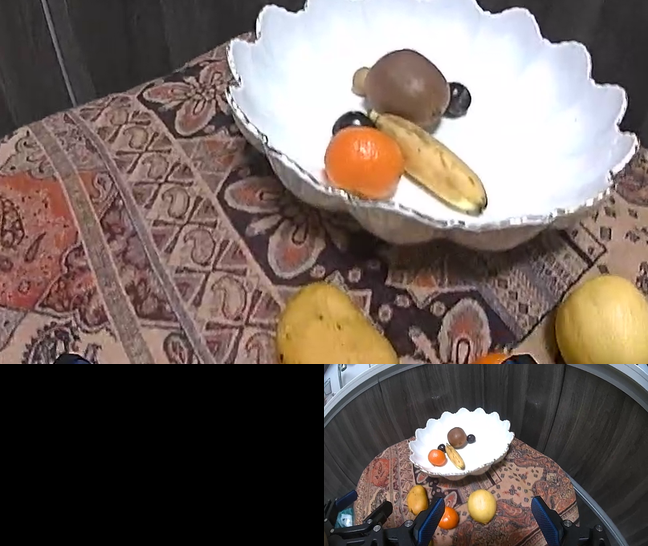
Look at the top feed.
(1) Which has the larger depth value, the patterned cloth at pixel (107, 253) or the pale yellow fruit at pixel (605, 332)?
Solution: patterned cloth
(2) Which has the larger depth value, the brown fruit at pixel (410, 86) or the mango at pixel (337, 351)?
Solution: brown fruit
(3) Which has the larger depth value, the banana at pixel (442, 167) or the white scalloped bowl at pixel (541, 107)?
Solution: white scalloped bowl
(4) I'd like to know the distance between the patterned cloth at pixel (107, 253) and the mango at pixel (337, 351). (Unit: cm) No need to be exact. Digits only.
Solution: 16
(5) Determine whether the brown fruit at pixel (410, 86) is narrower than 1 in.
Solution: No
